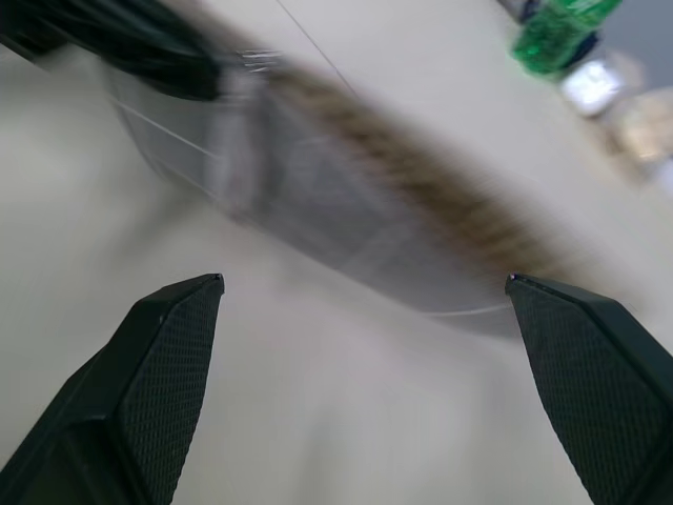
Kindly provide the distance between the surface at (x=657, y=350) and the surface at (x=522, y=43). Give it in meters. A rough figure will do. roughly 0.49 meters
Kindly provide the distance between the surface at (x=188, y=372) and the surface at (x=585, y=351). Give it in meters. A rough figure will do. roughly 0.07 meters
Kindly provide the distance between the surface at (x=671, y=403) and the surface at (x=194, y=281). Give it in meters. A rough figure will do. roughly 0.09 meters
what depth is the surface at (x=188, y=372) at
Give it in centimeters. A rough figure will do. roughly 8 centimeters
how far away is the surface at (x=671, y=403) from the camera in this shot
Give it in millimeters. roughly 56 millimeters
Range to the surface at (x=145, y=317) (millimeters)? roughly 71 millimeters
